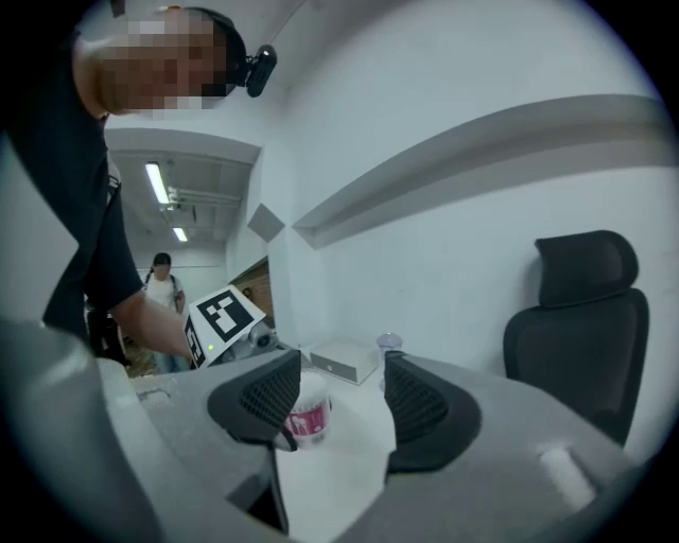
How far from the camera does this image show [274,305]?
1.16 meters

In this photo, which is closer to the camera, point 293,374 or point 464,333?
point 293,374

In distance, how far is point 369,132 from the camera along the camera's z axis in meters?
0.48

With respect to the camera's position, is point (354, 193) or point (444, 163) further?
point (354, 193)

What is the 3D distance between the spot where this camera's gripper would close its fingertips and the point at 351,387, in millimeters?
493

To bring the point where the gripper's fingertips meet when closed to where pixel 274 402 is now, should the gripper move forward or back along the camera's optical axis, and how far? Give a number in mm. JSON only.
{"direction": "back", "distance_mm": 35}

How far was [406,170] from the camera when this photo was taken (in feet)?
1.63

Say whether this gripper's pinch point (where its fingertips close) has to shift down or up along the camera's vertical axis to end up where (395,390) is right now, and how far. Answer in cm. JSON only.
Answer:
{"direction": "down", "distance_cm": 2.2}

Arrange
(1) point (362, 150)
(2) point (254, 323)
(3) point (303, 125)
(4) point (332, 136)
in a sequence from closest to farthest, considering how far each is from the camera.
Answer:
(2) point (254, 323), (1) point (362, 150), (4) point (332, 136), (3) point (303, 125)

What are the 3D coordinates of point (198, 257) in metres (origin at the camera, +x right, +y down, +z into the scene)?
(-4.889, -0.514, 4.446)

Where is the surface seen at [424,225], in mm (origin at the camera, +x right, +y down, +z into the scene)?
(305, -169, 526)

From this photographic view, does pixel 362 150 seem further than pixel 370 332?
No

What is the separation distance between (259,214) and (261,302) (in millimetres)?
1635

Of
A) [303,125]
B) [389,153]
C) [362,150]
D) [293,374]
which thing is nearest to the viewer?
[293,374]

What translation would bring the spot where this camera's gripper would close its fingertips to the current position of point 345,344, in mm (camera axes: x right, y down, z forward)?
(28, 267, 565)

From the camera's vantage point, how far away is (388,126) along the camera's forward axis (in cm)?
42.2

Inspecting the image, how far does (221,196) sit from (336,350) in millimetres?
3464

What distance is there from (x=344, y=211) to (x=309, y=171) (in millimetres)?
303

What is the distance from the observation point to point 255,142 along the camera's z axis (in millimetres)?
911

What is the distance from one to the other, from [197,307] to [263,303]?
222.9 centimetres

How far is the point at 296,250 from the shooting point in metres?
0.96

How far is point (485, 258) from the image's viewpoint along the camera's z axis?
388 mm

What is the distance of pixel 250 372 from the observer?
6.7 centimetres

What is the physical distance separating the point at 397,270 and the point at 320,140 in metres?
0.77

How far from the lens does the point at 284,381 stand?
0.08m

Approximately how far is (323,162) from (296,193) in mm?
277

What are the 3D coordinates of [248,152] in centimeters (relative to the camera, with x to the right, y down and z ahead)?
(-70.9, -92.9, 96.4)
